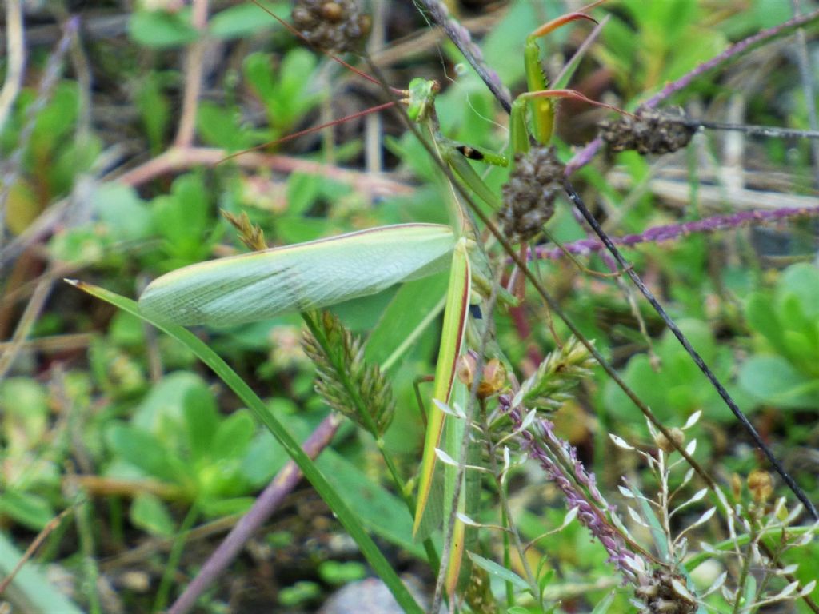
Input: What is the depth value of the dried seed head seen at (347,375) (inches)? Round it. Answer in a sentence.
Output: The dried seed head seen at (347,375) sits 8in from the camera.
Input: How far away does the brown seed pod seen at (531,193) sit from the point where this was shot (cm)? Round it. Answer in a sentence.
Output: The distance from the camera to the brown seed pod seen at (531,193) is 17cm.
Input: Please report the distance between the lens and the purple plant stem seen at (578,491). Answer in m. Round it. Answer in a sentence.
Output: The range from the camera to the purple plant stem seen at (578,491) is 0.19m.
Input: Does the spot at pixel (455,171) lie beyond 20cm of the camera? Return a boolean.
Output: true
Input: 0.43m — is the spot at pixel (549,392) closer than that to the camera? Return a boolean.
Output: true
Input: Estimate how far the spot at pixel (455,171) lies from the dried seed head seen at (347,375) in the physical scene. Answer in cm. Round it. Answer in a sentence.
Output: distance from the dried seed head seen at (347,375) to the spot at pixel (455,171) is roughly 5cm
